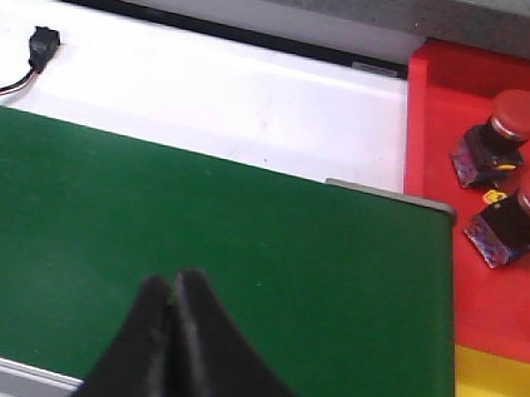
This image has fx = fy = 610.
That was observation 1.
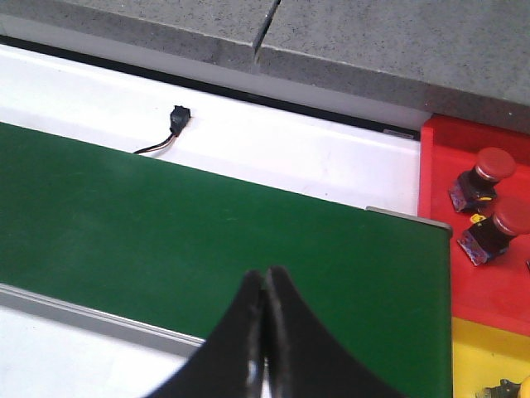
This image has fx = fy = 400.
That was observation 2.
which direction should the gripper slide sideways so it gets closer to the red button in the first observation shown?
right
